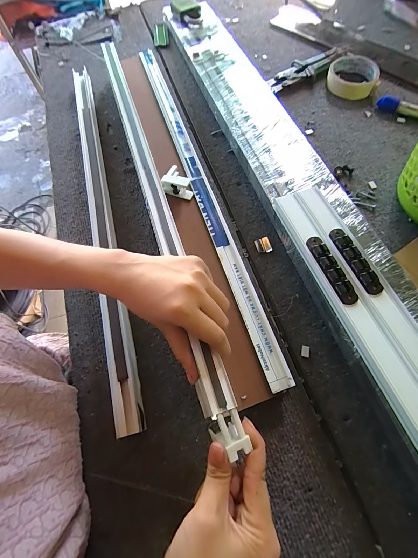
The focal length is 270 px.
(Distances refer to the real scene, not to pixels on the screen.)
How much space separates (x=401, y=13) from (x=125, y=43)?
2.098 ft

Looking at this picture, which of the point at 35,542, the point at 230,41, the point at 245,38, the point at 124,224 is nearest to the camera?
the point at 35,542

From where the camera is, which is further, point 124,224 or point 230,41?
point 230,41

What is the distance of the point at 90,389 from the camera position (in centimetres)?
31.4

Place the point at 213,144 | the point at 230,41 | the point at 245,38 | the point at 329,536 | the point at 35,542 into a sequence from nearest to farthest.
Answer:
the point at 35,542 < the point at 329,536 < the point at 213,144 < the point at 230,41 < the point at 245,38

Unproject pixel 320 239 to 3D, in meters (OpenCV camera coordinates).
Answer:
(0.122, -0.043, 0.292)

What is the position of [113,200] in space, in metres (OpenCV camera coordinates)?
(-0.151, -0.125, 0.427)

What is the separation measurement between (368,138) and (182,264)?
0.42 m

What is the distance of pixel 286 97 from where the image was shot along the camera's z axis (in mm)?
505

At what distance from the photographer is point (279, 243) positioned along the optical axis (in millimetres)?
373

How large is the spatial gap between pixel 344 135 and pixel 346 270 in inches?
12.33

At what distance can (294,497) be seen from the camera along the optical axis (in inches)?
10.21

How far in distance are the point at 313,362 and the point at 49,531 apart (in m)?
0.27

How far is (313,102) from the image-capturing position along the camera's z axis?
49.6 centimetres

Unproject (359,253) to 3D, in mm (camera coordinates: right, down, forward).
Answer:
(155, -26, 277)

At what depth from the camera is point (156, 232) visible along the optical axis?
0.35 meters

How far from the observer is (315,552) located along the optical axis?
0.24 meters

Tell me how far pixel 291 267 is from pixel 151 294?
20.9cm

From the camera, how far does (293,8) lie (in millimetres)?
637

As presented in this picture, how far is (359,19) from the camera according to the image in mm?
608

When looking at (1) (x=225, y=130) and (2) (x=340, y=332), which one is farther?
(1) (x=225, y=130)

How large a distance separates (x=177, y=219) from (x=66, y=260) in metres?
0.17
